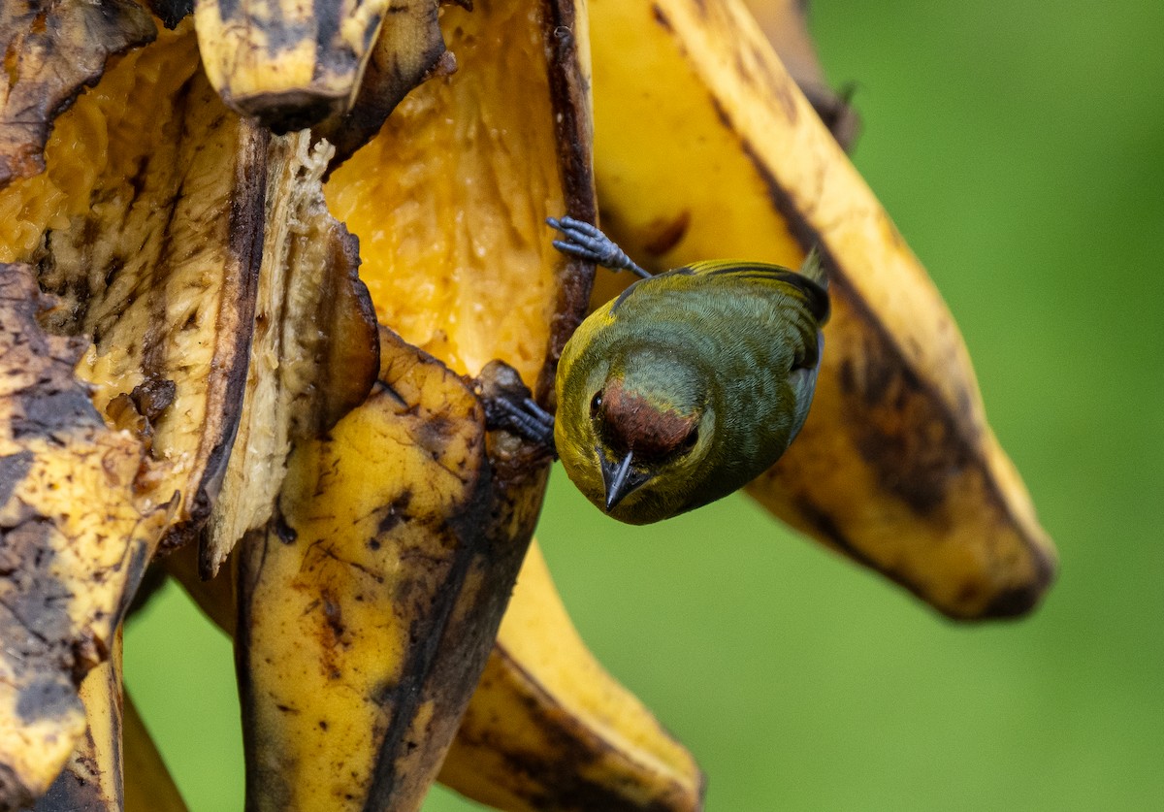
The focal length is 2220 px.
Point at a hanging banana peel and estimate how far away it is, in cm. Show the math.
Pixel: (290, 350)
Edges: (210, 577), (328, 147)
Apparent size = sqrt((328 - 210)^2 + (577 - 147)^2) = 446 px
Physical size: about 5.6 cm
Distance = focal length * physical size / apparent size = 2220 * 5.6 / 446 = 27.9 cm
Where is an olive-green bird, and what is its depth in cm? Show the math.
Pixel: (685, 378)
Edges: (575, 483), (815, 255)
Apparent size = sqrt((815 - 575)^2 + (483 - 255)^2) = 331 px
Physical size: about 5.9 cm
Distance = focal length * physical size / apparent size = 2220 * 5.9 / 331 = 39.6 cm
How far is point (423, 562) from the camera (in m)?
0.288
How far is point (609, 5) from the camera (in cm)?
32.1
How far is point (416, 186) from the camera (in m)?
0.310
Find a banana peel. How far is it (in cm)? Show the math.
Pixel: (361, 594)
Edges: (302, 806), (424, 356)
Apparent size = sqrt((424 - 302)^2 + (806 - 356)^2) = 466 px
Physical size: about 6.0 cm
Distance = focal length * physical size / apparent size = 2220 * 6.0 / 466 = 28.6 cm
